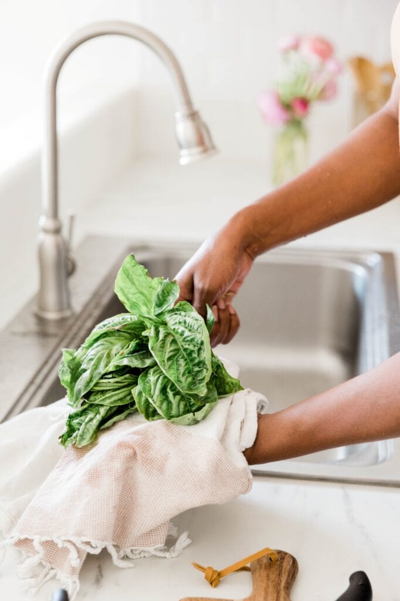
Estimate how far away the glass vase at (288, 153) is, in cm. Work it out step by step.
Edges: (289, 122), (289, 180)
True span ~ 14.8 cm
Span in pixels = 180 - 122 = 58 px
Focal length ~ 790 px
Depth = focal length * true span / span in pixels = 790 * 14.8 / 58 = 201.6 cm
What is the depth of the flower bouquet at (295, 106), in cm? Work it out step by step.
Edges: (328, 39), (273, 182)
True span ~ 38.4 cm
Span in pixels = sqrt((328 - 273)**2 + (182 - 39)**2) = 153 px
Depth = focal length * true span / span in pixels = 790 * 38.4 / 153 = 198.3 cm
